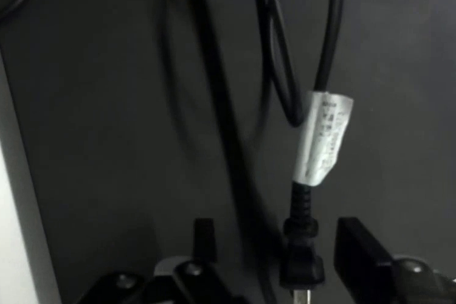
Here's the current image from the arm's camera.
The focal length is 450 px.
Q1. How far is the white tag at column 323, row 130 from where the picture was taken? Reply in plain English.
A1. The depth of the white tag at column 323, row 130 is 6.5 inches.

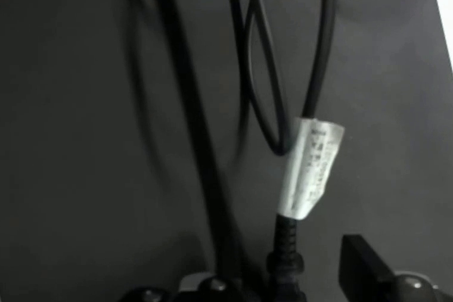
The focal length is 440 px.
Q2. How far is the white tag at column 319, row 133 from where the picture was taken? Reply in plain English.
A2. The depth of the white tag at column 319, row 133 is 5.7 inches.

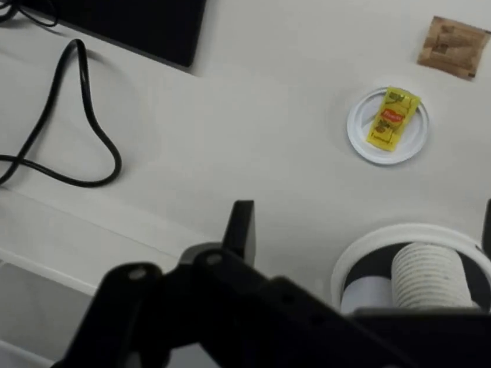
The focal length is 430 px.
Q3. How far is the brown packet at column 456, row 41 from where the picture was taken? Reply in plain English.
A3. The depth of the brown packet at column 456, row 41 is 17.5 inches.

